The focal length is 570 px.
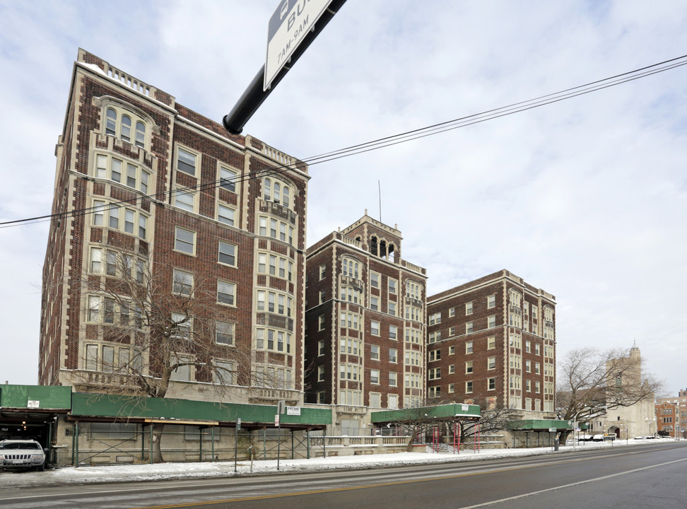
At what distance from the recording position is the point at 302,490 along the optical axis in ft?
54.2

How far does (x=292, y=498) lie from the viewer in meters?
14.4

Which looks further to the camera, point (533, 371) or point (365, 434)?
point (533, 371)

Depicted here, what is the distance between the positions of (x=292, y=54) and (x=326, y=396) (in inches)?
2147

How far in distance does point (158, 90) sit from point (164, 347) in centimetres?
1947

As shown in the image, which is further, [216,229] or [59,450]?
[216,229]

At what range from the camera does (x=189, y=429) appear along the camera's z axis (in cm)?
3488

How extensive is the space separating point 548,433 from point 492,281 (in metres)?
20.4

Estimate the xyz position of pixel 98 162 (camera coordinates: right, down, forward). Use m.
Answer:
(-15.08, -5.64, 34.97)

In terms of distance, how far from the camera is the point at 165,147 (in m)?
39.3

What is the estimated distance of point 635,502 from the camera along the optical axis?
14.6 meters

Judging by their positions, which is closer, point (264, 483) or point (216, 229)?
point (264, 483)

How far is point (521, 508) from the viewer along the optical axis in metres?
12.9

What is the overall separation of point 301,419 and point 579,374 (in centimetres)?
5395

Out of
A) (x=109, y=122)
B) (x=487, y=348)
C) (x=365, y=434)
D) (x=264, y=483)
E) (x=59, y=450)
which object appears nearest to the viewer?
(x=264, y=483)

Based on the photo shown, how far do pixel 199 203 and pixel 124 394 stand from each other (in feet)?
52.8

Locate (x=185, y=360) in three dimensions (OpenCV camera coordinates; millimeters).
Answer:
(-10674, 7188, 38375)

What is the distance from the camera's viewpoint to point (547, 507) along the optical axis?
42.9 feet

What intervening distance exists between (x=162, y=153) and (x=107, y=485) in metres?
24.9

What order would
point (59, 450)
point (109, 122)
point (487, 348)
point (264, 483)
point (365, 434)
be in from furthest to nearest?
point (487, 348), point (365, 434), point (109, 122), point (59, 450), point (264, 483)

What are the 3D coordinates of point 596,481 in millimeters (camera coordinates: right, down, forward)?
(8927, 8028, 20062)

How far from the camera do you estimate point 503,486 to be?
1811 centimetres

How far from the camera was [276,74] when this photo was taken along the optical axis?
5.14 meters
